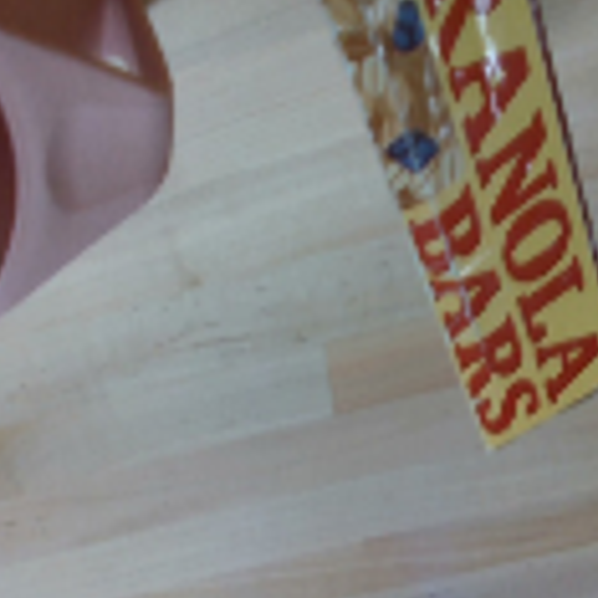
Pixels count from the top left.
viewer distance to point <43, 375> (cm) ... 30.7
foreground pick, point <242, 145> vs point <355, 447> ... point <242, 145>
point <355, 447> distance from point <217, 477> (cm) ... 7.5
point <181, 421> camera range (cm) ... 32.2
